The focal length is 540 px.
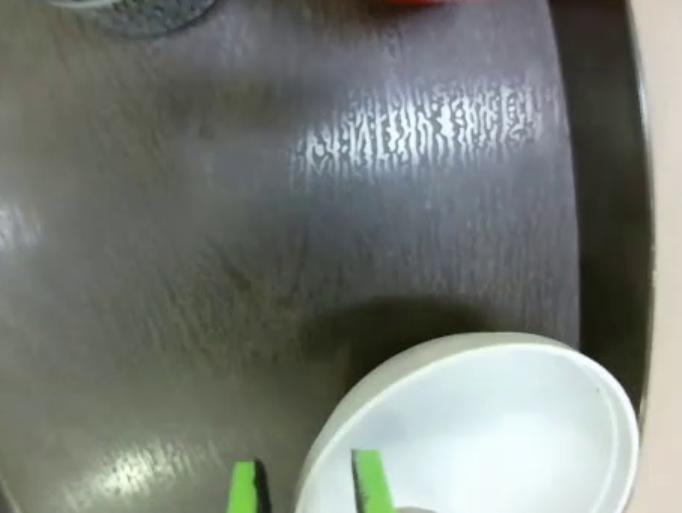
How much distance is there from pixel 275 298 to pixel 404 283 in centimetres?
4.8

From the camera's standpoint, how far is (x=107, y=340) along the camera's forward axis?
18.7 cm

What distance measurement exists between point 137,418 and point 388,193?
0.424 ft

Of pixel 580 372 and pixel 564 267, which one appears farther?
pixel 564 267

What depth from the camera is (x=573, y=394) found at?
0.16 m

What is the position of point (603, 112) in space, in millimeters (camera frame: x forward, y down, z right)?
(186, -55, 100)

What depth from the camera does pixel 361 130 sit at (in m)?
0.18

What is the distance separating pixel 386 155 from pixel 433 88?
29 mm

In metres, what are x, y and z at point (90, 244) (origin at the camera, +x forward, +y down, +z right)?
(0.177, -0.005, -0.087)

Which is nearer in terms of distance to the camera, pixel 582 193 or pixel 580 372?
pixel 580 372

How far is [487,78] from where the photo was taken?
185mm

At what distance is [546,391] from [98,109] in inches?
6.75

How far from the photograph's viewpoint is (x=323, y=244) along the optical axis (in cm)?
19.1

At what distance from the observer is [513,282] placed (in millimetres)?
207

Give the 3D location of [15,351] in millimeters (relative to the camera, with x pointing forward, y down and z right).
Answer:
(182, 36, -125)

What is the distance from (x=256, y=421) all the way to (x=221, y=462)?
0.081 feet

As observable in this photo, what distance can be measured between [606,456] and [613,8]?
15.5 cm

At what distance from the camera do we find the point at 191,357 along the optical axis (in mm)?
195

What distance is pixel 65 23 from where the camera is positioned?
0.16 metres

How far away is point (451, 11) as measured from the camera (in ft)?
0.58
